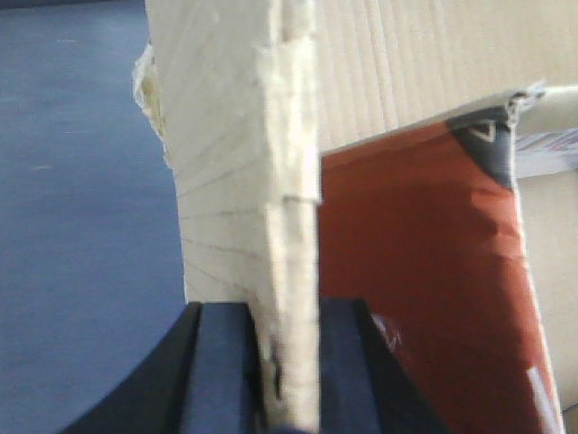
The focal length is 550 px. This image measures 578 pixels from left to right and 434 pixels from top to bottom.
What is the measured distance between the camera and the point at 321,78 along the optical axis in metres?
0.279

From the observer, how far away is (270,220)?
0.083 m

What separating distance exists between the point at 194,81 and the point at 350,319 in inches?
2.71

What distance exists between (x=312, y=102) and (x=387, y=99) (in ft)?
0.724

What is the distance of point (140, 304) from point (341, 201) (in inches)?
16.74

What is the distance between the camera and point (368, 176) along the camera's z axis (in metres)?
0.175

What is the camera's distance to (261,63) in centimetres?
8.3

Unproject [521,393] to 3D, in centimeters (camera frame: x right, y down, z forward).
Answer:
(5.6, 4.2, 14.1)

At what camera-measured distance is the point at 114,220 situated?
60.4cm

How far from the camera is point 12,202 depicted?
0.593 meters

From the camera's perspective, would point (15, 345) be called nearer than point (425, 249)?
No

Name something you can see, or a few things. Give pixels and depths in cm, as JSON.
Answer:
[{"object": "held box", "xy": [223, 157], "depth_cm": 11.3}, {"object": "box wall", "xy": [239, 123], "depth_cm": 9.7}]

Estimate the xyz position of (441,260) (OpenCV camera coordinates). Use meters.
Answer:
(0.041, 0.012, 0.153)

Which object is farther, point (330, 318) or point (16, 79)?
point (16, 79)

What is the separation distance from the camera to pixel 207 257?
142mm

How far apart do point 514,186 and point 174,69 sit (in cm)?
9.4

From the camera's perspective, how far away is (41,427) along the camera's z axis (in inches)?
21.17

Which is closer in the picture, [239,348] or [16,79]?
[239,348]
